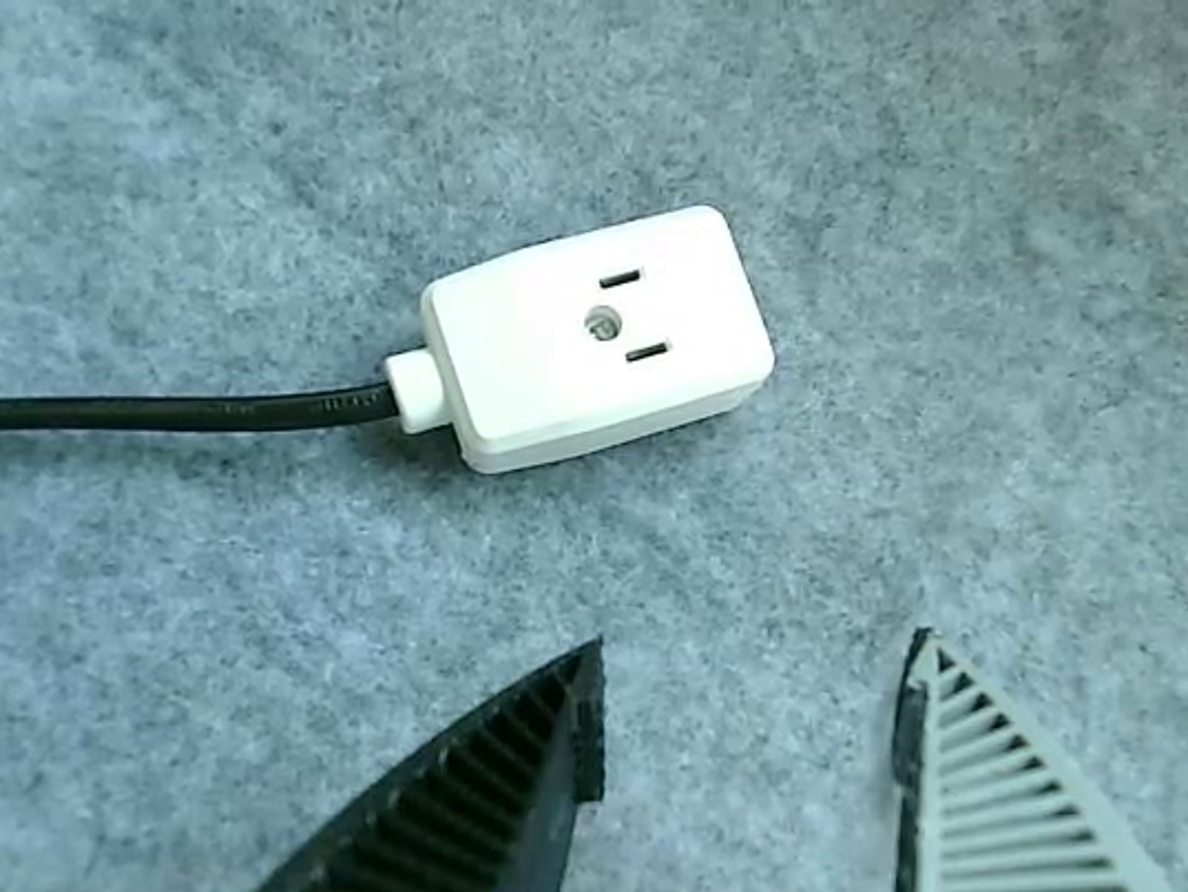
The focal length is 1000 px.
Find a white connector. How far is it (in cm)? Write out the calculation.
Location: (580, 344)
Opposite edges: (397, 398), (751, 292)
Apparent span = √((751 - 397)² + (398 - 292)²) = 370 px
True span ≈ 5.7 cm
Depth = focal length · true span / apparent span = 1000 · 5.7 / 370 = 15.4 cm
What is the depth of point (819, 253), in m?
0.184
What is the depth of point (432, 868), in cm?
9.2
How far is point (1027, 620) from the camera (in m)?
0.177
